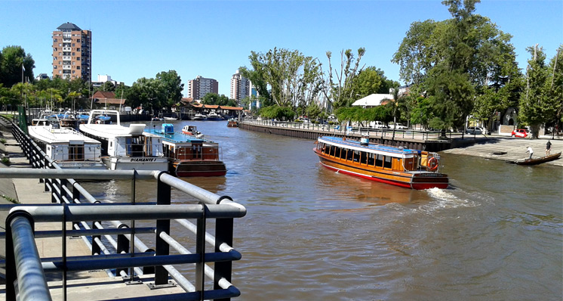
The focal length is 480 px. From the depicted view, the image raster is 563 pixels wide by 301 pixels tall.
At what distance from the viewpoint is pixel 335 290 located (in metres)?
11.2

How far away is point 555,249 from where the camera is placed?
15.1 meters

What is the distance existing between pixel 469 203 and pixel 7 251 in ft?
73.0

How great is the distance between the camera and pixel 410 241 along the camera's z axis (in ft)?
50.6

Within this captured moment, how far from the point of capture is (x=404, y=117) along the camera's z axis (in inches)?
2739

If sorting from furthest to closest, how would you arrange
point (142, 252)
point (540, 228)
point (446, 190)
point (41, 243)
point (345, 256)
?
1. point (446, 190)
2. point (540, 228)
3. point (345, 256)
4. point (41, 243)
5. point (142, 252)

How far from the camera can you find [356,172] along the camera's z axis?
29797 millimetres

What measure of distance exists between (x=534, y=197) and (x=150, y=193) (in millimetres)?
19108

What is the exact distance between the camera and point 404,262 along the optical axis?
1345cm

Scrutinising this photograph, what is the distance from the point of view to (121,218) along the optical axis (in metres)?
2.51

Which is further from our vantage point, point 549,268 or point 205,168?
point 205,168

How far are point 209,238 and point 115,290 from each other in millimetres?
1678

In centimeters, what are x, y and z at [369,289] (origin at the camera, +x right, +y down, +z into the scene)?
(210, 331, 1138)

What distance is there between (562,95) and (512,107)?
1035cm

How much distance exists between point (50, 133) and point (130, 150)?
218 inches

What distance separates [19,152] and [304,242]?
20587 mm

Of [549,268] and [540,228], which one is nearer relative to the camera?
[549,268]

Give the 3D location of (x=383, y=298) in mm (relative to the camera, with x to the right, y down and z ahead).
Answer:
(2339, 3374, 10891)

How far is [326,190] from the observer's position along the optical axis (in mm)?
25062

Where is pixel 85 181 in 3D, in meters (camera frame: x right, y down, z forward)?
(-9.91, 1.59, 24.11)

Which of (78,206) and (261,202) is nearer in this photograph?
(78,206)

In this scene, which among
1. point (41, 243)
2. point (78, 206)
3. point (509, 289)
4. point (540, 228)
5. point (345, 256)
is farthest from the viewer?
point (540, 228)

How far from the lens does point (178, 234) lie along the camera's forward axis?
580 inches
